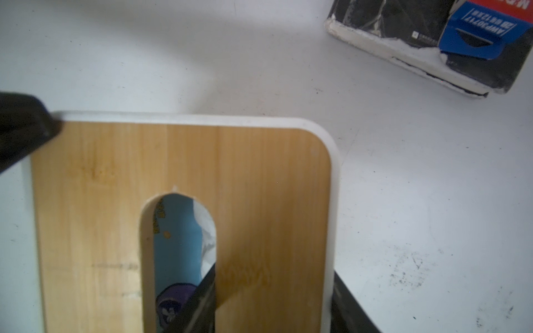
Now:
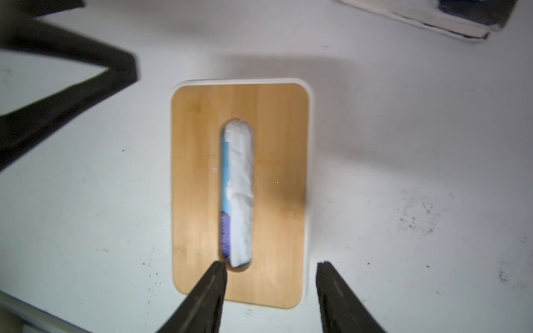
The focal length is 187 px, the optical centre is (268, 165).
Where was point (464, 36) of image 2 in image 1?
[465, 91]
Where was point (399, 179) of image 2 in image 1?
[392, 236]
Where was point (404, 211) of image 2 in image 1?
[396, 267]
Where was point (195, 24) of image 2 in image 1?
[159, 49]
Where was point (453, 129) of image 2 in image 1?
[447, 186]
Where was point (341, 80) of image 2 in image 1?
[336, 129]
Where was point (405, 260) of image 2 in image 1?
[394, 313]
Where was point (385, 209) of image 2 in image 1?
[377, 266]
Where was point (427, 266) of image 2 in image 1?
[414, 318]
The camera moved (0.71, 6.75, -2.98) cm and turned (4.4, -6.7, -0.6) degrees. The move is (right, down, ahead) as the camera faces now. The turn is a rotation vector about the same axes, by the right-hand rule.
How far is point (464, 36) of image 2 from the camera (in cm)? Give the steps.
Match in image 1: (465, 91)
Lens distortion: small, but non-square pixels can throw off triangulation
Depth ~ 18.1 cm
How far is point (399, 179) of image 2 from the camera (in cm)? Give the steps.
Match in image 1: (392, 236)
Lens distortion: small
With the camera's turn undone = (392, 236) rotated by (-4.4, 6.7, 0.6) degrees = (431, 262)
Disparity in y = 262 - 179 = 83 px
Pixels from centre = 262 - 165 = 97 px
Depth = (focal length * move down - pixels from centre * move ahead) / disparity = (187 * 6.75 - 97 * (-2.98)) / 83 = (1262.25 - (-289.06)) / 83 = 1551.31 / 83 = 18.7 cm
